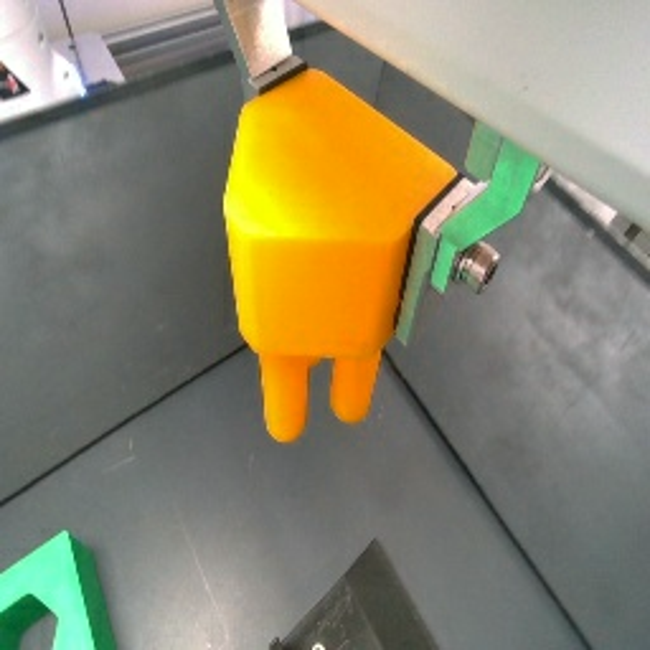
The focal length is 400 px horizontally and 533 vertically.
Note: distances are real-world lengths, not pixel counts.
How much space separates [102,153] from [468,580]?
1.444 feet

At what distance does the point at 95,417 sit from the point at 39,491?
0.066 metres

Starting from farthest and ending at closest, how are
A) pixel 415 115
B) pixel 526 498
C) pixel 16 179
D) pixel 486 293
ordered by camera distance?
pixel 415 115, pixel 486 293, pixel 526 498, pixel 16 179

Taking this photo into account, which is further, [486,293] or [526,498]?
[486,293]

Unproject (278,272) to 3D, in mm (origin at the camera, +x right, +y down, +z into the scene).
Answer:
(-11, -11, 110)

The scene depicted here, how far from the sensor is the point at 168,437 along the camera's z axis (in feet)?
1.289

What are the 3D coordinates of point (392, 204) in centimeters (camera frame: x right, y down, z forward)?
(2.1, -2.6, 11.2)

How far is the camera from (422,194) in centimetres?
11.6

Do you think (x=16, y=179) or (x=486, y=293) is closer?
(x=16, y=179)

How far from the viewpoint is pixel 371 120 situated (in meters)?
0.133

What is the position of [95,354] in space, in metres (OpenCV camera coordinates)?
(-0.207, 0.018, 0.369)

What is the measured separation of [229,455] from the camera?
0.391 m

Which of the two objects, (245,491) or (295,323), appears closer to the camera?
(295,323)

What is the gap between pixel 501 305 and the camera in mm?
393

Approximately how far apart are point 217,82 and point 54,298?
21.6 centimetres

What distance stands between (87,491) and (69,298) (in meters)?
0.134

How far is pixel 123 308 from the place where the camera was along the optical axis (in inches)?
14.80

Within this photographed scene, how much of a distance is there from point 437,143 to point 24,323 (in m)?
0.435

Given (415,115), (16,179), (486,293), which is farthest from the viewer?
(415,115)

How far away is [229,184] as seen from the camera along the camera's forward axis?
115 mm

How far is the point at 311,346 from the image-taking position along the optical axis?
0.128 metres

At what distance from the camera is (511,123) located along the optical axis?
65mm

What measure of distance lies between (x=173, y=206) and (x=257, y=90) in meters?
0.279
